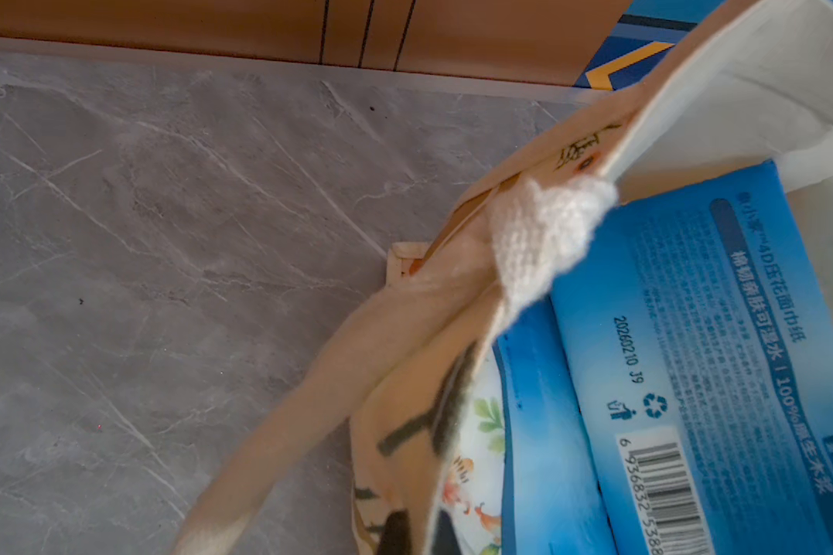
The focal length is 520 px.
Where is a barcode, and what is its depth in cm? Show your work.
Position in the image: (656, 468)
Edges: (639, 517), (697, 500)
Apparent size = sqrt((697 - 639)^2 + (517 - 500)^2) = 60 px
Actual size: about 2.1 cm
Distance from the camera = focal length * actual size / apparent size = 520 * 2.1 / 60 = 18.2 cm
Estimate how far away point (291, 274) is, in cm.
38.2
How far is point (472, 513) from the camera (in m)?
0.193
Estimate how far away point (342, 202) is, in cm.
41.7
